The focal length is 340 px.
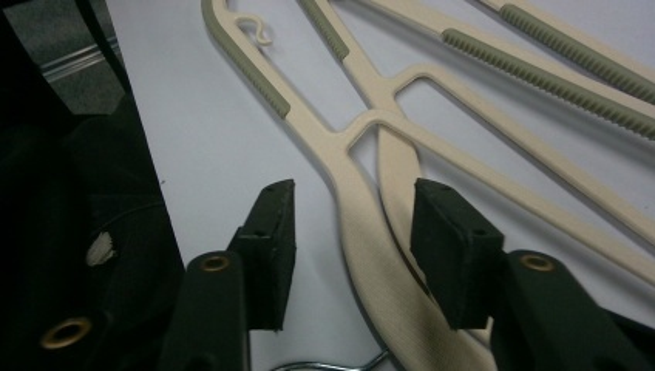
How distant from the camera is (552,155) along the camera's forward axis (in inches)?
4.86

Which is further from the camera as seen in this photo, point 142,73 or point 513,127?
point 142,73

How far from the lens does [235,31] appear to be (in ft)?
0.526

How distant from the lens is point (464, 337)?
84 mm

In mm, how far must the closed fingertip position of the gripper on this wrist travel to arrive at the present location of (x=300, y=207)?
22

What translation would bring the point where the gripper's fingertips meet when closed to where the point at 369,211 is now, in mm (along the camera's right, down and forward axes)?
(6, 3, 6)

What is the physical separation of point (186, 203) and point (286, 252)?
65 mm

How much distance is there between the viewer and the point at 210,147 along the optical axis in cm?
13.9

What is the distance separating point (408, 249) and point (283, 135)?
6.9 cm

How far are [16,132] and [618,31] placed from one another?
316 mm

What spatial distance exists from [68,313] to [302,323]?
135mm

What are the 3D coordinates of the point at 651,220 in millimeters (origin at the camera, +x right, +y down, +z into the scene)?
(108, 12, 111)

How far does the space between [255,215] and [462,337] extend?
0.197 ft

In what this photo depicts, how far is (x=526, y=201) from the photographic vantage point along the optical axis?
117 mm

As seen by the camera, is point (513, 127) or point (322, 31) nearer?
point (513, 127)

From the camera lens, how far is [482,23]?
0.516ft

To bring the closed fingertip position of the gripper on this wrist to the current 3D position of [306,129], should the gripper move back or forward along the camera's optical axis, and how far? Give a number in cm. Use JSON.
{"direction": "forward", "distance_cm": 2.1}

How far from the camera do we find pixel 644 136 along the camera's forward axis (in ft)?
0.408

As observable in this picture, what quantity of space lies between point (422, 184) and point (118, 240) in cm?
18.2

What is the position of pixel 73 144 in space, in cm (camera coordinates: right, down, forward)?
(-18.6, -3.0, 24.5)

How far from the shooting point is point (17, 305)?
151 mm

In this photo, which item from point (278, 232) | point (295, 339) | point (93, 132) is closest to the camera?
point (278, 232)

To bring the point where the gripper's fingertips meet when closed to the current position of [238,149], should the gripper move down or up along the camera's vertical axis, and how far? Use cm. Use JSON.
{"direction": "up", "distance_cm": 2.1}

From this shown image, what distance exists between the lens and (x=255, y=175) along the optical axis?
0.132 metres

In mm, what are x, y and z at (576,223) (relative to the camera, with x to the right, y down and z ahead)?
(84, 13, 112)

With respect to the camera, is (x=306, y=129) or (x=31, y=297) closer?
(x=306, y=129)

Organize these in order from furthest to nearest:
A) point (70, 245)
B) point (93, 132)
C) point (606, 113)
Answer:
point (93, 132)
point (70, 245)
point (606, 113)
